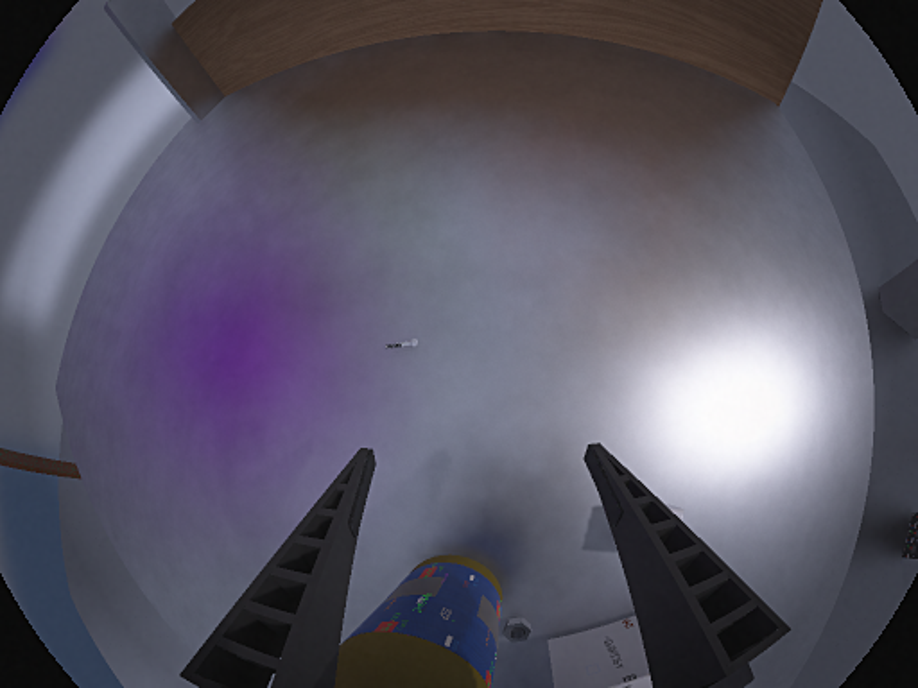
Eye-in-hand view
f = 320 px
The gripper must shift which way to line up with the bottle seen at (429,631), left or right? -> Left.
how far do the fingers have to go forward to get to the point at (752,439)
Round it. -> 3 centimetres.
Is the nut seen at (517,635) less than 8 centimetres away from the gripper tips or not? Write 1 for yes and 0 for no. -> 0
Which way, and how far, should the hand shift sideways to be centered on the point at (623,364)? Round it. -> Right: 10 centimetres.
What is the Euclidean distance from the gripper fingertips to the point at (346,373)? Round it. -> 15 centimetres.
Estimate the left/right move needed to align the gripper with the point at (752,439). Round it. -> Right: 21 centimetres.
